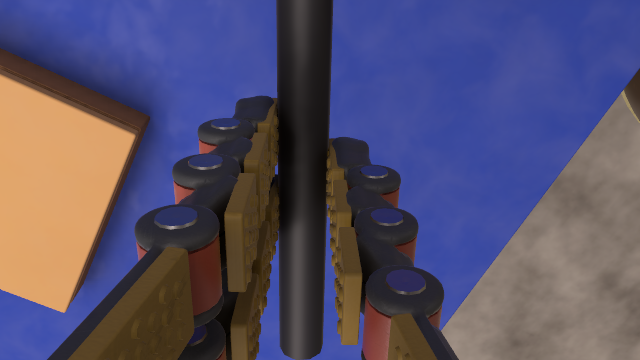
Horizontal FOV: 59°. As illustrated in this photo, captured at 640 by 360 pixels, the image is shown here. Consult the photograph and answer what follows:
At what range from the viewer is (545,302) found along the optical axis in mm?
1545

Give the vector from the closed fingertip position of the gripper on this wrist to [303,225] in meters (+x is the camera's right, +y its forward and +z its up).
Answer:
(0.000, 0.012, -0.012)

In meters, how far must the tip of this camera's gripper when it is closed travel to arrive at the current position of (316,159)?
0.010

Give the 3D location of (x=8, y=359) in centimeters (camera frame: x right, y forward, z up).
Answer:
(-30.4, 55.4, -17.5)

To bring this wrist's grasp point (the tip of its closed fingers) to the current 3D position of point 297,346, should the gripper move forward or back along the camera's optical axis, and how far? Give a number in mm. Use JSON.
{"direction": "forward", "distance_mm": 32}

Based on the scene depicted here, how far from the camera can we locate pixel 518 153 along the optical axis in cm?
46.5

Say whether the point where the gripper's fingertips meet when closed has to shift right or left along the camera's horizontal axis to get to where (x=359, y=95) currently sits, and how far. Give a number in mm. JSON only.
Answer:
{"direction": "right", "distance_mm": 36}

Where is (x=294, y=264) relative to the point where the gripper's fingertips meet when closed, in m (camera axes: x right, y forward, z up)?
(-0.003, 0.018, -0.025)

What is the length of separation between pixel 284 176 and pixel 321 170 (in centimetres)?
1.2

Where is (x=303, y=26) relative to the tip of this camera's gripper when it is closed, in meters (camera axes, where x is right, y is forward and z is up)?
(0.001, -0.014, 0.044)

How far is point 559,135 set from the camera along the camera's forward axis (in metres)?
0.458

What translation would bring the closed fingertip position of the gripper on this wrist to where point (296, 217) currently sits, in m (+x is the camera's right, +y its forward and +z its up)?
(-0.002, 0.011, -0.009)

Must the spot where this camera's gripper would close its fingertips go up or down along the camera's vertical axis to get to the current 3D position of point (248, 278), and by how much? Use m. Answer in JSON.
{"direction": "down", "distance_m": 0.017}

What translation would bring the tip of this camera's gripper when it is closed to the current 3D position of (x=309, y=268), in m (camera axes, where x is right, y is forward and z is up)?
(0.002, 0.019, -0.027)

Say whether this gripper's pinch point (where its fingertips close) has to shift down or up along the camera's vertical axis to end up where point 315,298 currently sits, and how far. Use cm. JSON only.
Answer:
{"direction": "down", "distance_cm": 3.8}

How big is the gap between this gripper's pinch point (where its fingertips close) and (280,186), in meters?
0.014

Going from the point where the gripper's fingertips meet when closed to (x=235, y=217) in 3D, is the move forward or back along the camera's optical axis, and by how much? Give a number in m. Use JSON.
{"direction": "back", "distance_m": 0.062}

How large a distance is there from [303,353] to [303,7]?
0.119m

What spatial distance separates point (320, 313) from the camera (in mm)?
199
